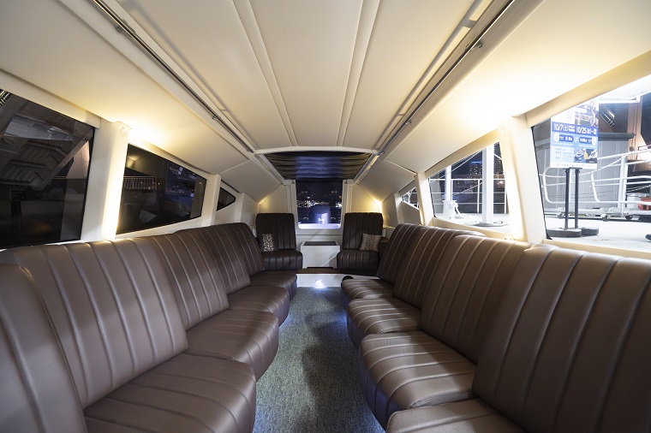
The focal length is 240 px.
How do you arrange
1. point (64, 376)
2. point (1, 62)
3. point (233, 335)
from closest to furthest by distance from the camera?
point (64, 376) → point (1, 62) → point (233, 335)

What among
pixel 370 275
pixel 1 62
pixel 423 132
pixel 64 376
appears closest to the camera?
pixel 64 376

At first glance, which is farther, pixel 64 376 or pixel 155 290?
pixel 155 290

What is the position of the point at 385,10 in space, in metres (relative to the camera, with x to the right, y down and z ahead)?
(0.26, -0.90, 1.06)

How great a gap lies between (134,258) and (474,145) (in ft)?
9.44

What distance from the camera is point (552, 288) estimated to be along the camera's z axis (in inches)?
41.2

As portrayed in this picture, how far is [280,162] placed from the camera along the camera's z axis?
13.8 feet

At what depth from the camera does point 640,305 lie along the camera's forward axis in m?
0.80

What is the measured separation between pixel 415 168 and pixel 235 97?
2.43m

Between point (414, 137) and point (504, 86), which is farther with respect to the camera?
point (414, 137)

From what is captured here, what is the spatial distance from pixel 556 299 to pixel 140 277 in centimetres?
207

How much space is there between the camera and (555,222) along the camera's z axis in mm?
1842

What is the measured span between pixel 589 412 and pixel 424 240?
1.71 m

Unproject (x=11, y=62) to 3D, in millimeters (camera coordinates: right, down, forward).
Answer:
(-1359, -669, 1058)

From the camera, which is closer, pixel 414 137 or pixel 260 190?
pixel 414 137

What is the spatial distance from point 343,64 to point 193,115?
1205 mm

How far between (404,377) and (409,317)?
2.47 feet

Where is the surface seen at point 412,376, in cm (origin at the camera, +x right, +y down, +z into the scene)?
(46, 84, 129)

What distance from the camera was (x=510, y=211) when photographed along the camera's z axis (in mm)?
1934

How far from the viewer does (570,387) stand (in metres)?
0.87

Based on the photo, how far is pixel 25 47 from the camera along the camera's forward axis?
999 mm

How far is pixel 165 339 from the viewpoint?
141cm

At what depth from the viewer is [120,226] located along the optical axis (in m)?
2.04
